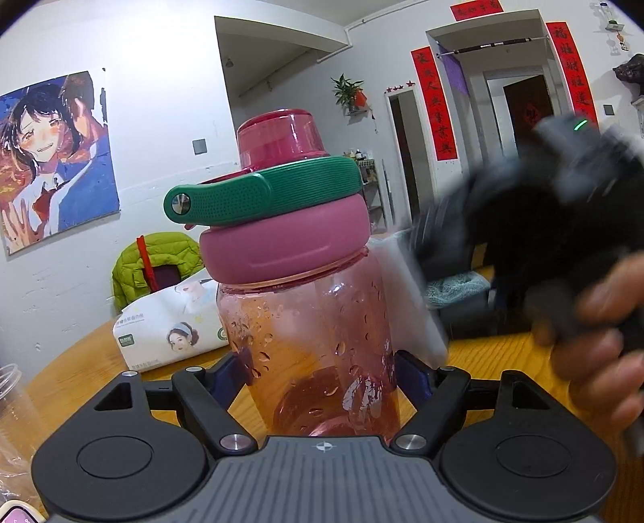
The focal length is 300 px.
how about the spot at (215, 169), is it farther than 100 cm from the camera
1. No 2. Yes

2

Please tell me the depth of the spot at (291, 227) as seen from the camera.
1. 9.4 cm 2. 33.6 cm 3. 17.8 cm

1

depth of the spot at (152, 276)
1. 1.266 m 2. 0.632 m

1

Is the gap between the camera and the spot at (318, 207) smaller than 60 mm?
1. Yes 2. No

2

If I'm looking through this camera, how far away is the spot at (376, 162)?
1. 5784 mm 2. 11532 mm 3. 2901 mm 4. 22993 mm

3

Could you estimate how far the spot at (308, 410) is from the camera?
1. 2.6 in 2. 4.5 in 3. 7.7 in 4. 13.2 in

2

